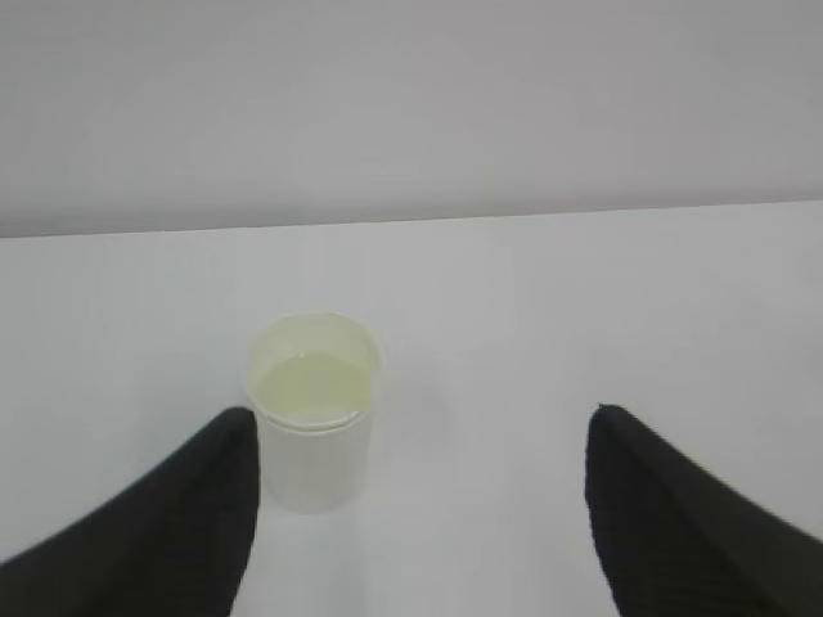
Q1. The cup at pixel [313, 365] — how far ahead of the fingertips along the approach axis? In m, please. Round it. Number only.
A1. 0.20

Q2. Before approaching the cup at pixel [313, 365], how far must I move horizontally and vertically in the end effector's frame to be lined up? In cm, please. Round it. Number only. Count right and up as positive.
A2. [-6, -9]

